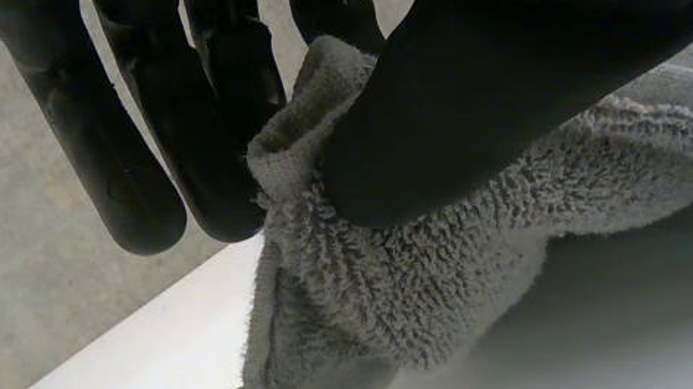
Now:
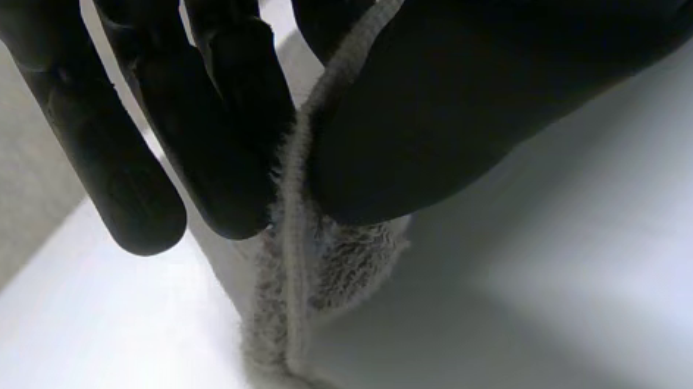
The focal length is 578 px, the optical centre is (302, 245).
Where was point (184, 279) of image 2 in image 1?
out of view
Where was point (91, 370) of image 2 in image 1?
out of view
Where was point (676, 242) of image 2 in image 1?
out of view
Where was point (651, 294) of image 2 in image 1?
out of view
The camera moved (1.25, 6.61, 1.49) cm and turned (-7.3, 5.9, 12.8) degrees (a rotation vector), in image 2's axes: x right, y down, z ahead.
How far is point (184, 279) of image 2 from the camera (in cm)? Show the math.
In image 1: out of view, so can't triangulate
Estimated depth ≈ 32.4 cm
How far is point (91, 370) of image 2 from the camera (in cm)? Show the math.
In image 1: out of view, so can't triangulate
Estimated depth ≈ 33.1 cm
